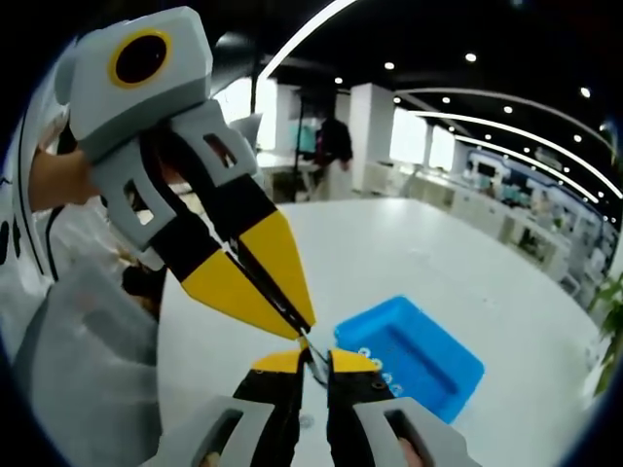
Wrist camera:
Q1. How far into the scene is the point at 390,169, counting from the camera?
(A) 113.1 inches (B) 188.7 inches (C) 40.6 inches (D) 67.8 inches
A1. (A) 113.1 inches

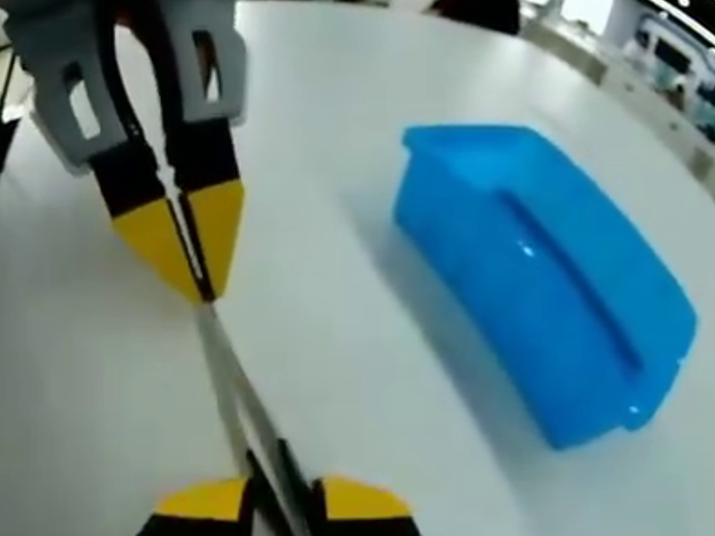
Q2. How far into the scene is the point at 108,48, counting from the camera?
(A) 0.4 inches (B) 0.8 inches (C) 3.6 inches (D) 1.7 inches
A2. (C) 3.6 inches

